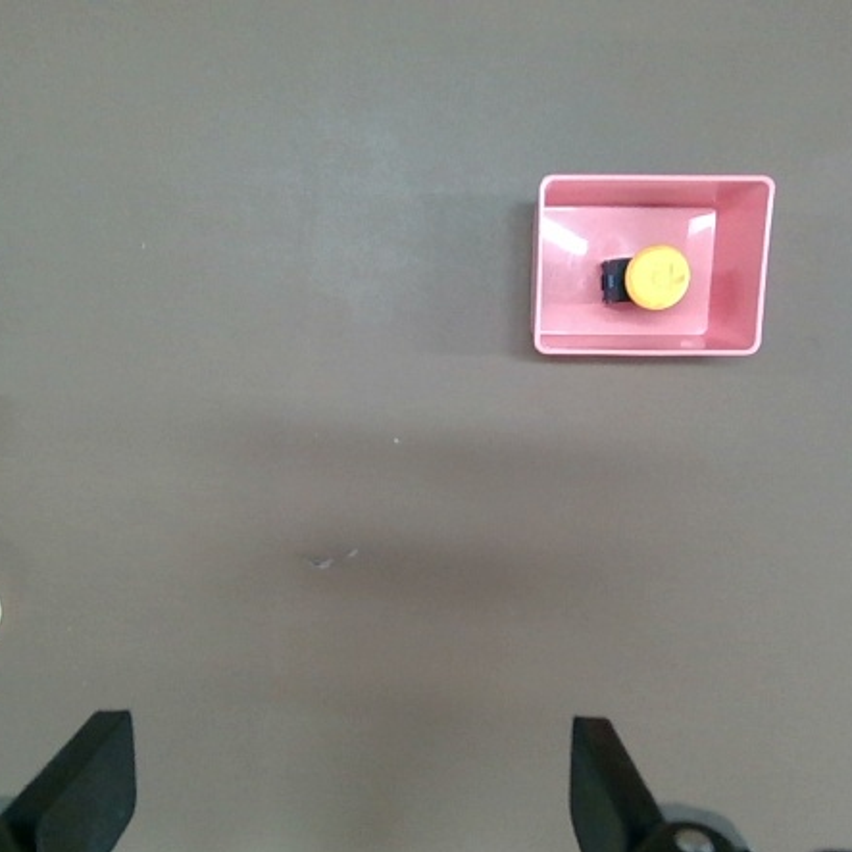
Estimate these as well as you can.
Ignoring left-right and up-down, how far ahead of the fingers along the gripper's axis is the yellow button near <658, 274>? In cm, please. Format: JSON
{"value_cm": 31.0}
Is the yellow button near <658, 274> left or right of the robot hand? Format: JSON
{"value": "right"}
